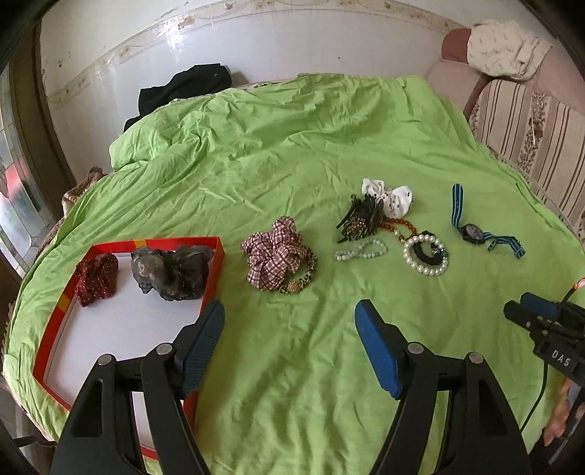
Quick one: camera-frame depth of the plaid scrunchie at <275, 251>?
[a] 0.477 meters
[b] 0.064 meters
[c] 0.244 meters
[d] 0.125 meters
[c]
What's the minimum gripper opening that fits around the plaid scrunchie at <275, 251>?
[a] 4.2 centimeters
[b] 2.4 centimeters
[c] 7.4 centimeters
[c]
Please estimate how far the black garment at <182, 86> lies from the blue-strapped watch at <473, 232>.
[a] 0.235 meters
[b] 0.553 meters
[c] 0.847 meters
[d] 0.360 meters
[c]
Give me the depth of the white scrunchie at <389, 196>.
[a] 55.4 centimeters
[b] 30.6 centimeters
[b]
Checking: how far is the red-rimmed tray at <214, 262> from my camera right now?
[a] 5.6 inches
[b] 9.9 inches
[b]
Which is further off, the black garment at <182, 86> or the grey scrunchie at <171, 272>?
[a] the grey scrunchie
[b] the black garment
[b]
